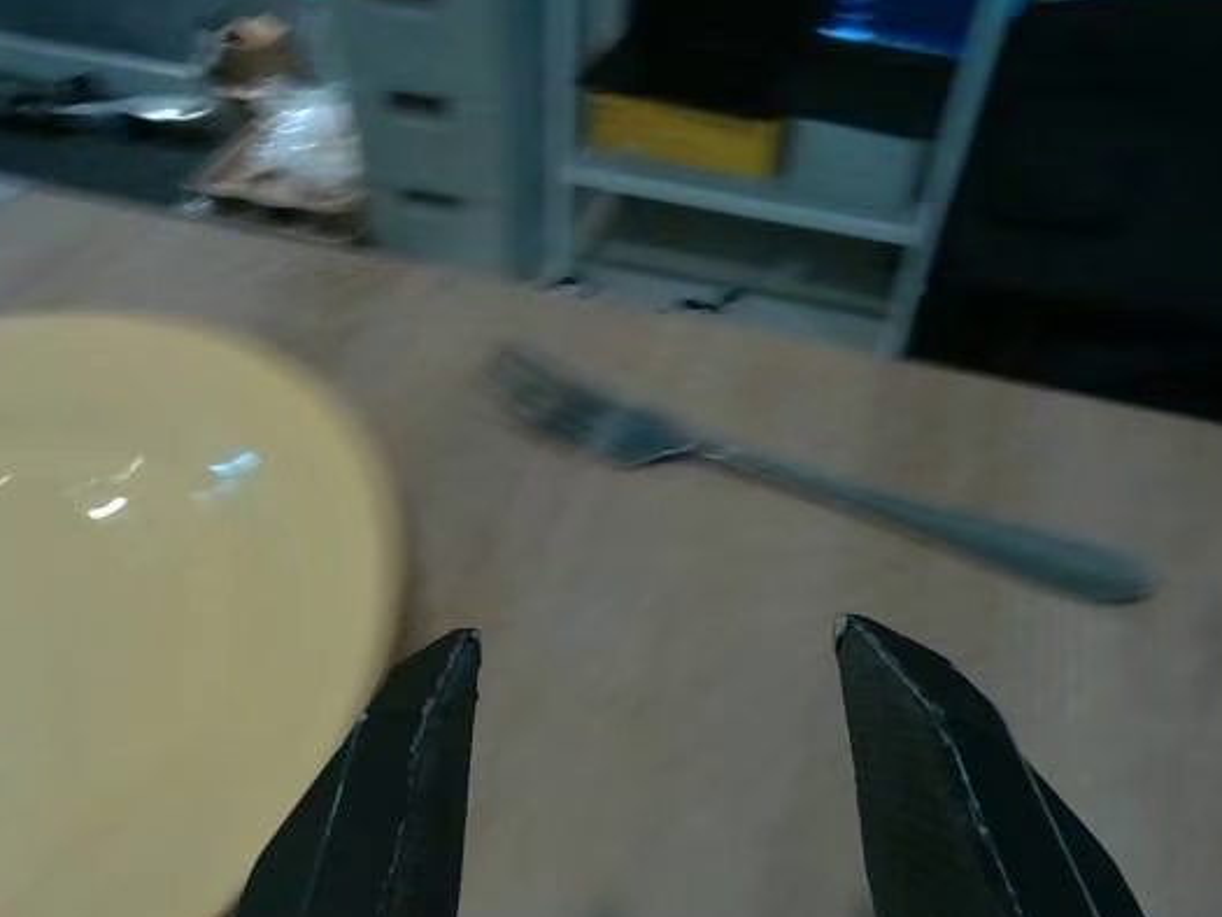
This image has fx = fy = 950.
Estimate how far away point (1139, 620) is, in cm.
21.6
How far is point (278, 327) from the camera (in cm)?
29.7
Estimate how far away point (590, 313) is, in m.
0.30
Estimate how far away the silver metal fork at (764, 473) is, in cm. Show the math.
True span ~ 17.7 cm
Edges: (488, 379), (1138, 601)
Apparent span = sqrt((1138 - 488)**2 + (601 - 379)**2) = 687 px
Distance from the camera = focal length * true span / apparent span = 950 * 17.7 / 687 = 24.5 cm
